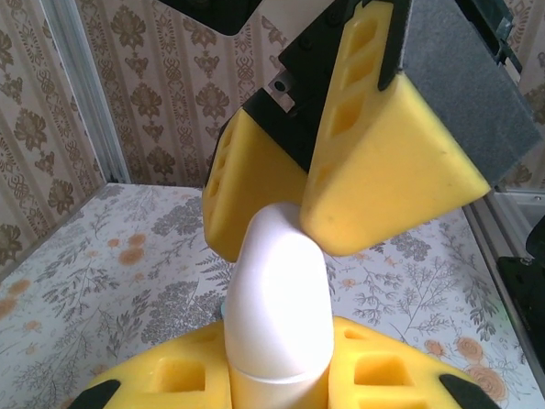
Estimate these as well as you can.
Operator: What is the depth value of the case near (278, 307), in m?
Robot: 0.062 meters.
Operator: Distance of point (436, 159) from the lens, in m?
Robot: 0.074 meters.
Operator: What depth does the camera see point (277, 84) at, in m?
Robot: 0.175 meters.
Operator: Estimate depth: point (450, 401). [m]
Robot: 0.055 meters.
Operator: How much distance separates the camera from point (105, 21), in m?
Robot: 0.643 meters.
Operator: How far do you reckon the case near (278, 307) is from point (46, 408), in m?
Robot: 0.435 meters.
